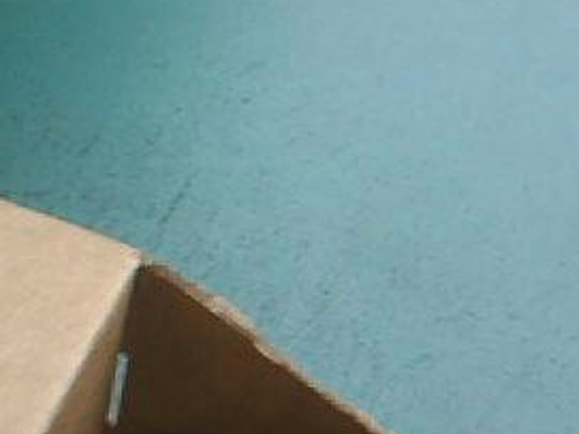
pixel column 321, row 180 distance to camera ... 492 millimeters.
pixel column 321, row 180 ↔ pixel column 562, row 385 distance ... 143 millimeters.
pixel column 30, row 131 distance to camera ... 474 millimeters.
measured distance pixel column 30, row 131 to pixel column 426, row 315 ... 195 millimeters.
